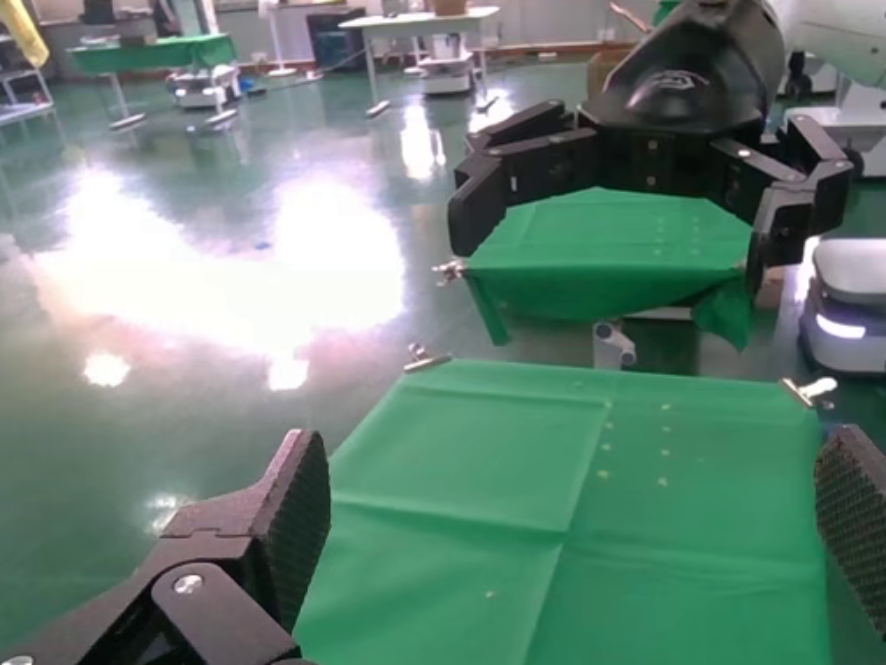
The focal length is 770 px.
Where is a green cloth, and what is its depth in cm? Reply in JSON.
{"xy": [181, 51], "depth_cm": 565.5}
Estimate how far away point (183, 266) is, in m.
3.257
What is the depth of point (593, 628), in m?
0.697
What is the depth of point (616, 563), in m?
0.765
